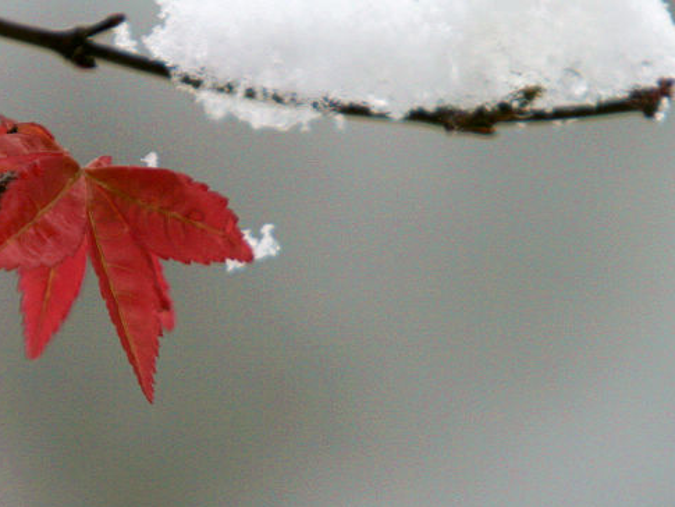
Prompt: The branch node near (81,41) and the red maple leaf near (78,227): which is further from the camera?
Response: The red maple leaf.

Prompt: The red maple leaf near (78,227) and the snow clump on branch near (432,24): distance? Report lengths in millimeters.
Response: 57mm.

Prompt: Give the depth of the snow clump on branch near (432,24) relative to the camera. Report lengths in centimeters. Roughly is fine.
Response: 11cm.

